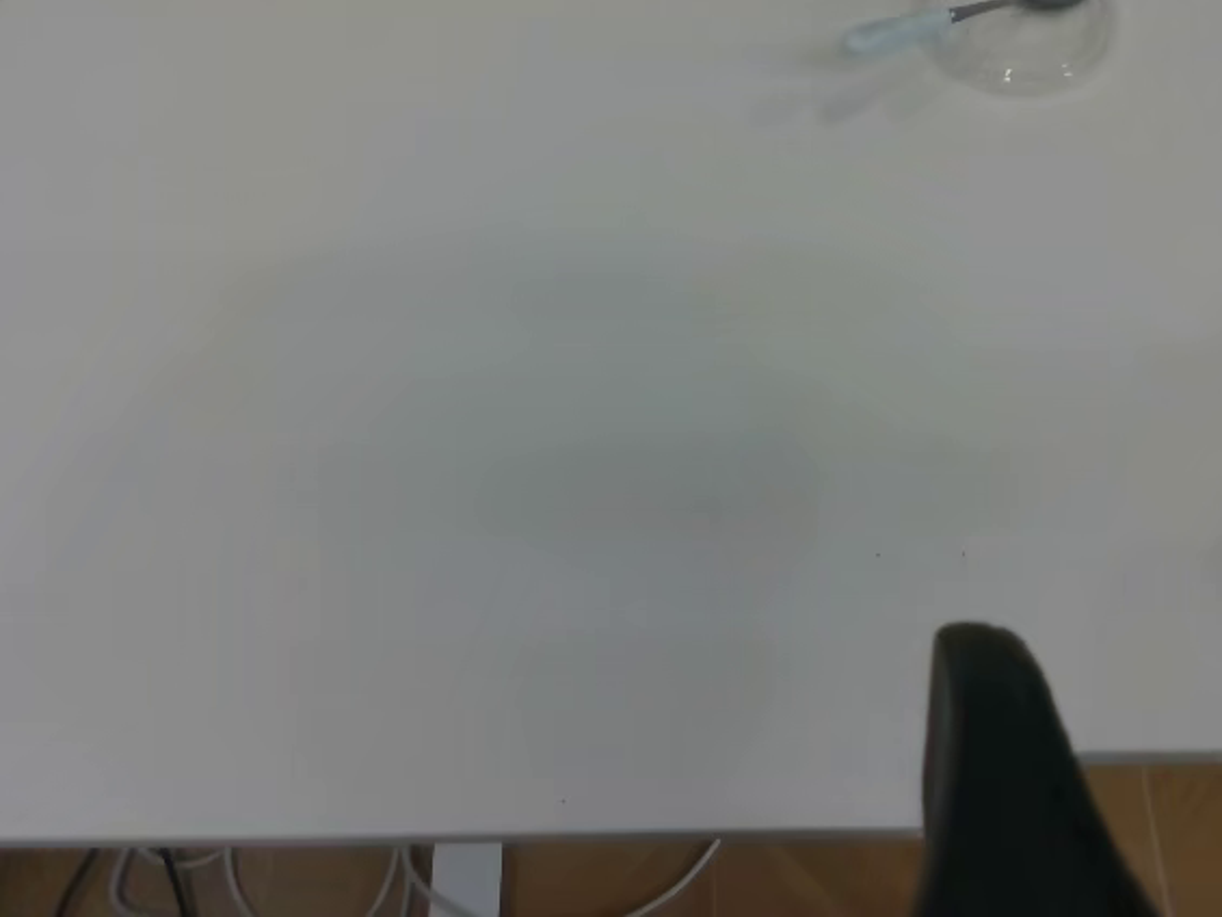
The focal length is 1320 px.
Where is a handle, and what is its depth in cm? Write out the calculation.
Location: (887, 35)
Edges: (844, 46), (953, 19)
Size in the image = √((953 − 844)² + (46 − 19)²) = 112 px
Physical size ≈ 5.1 cm
Distance from the camera = focal length × physical size / size in the image = 1320 × 5.1 / 112 = 60.1 cm
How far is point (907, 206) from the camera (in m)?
0.559
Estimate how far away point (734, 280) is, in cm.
54.3
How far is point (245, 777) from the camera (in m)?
0.456
